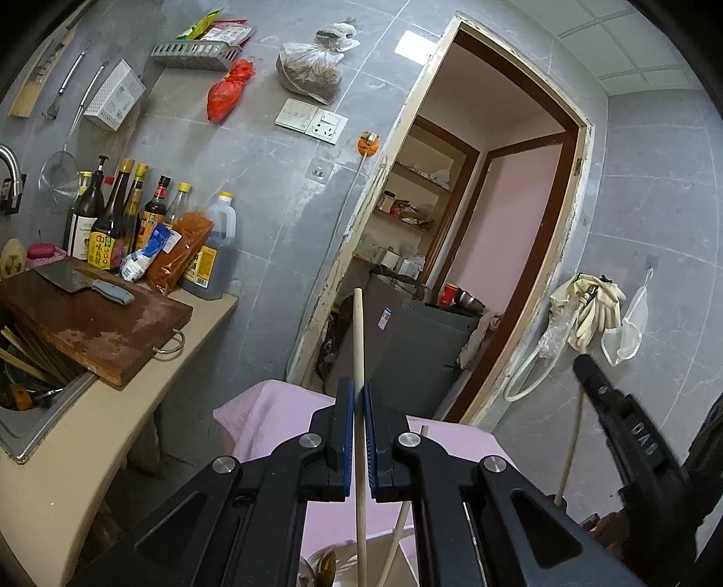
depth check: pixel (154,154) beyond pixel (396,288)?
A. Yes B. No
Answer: B.
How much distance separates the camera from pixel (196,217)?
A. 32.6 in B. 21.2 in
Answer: B.
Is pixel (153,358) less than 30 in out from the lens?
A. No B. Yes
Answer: B.
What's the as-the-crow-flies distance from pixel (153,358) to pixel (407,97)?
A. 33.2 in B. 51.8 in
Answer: A.
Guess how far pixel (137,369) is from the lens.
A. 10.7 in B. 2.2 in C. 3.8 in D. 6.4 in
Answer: A.
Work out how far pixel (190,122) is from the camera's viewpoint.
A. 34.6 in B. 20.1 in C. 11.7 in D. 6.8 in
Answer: B.
